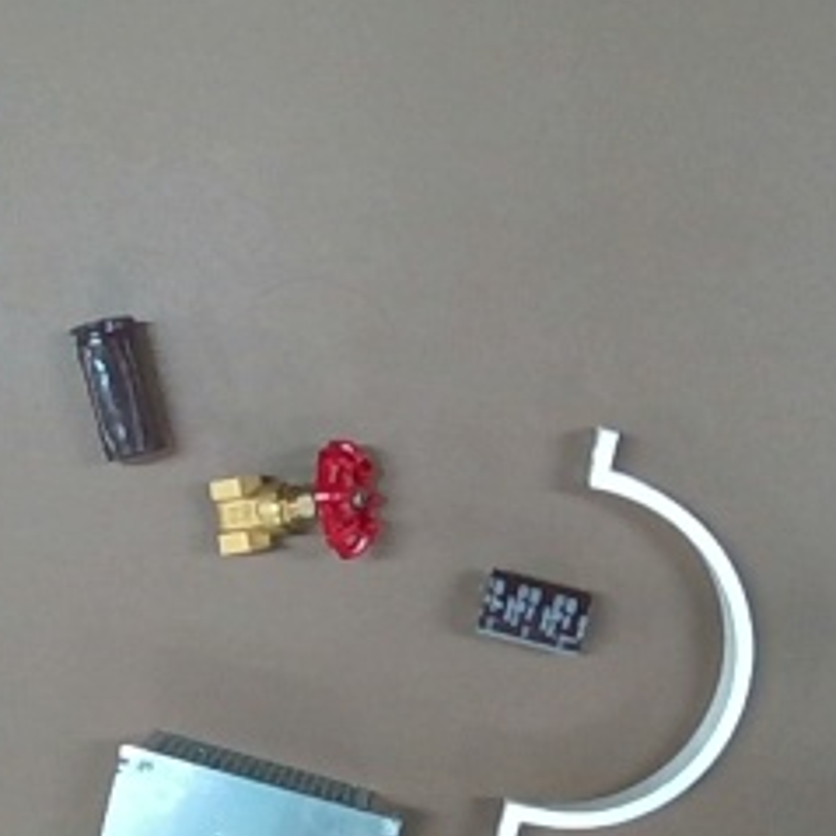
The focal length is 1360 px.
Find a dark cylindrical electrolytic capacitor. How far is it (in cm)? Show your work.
Pixel: (110, 344)
Edges: (105, 318), (141, 461)
Size in the image = √((141 − 105)² + (461 − 318)²) = 147 px
Real size ≈ 6.4 cm
Depth = focal length × real size / size in the image = 1360 × 6.4 / 147 = 59.2 cm
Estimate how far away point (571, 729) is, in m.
0.629
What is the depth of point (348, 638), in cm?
63.1
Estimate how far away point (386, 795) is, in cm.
64.1
